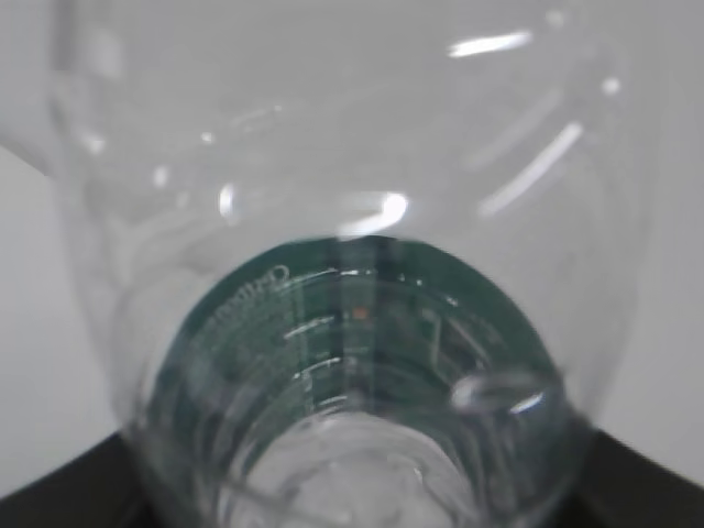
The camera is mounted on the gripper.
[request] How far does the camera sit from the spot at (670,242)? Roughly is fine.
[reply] 0.37 meters
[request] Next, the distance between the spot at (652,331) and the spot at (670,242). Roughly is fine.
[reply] 0.06 meters
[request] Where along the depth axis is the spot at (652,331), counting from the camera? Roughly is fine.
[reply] 0.38 meters
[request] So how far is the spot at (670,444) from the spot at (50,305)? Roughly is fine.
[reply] 0.46 meters
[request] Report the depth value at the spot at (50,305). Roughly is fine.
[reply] 0.40 meters
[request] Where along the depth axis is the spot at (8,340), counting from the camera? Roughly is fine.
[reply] 0.35 meters
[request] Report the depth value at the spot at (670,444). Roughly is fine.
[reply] 0.39 meters
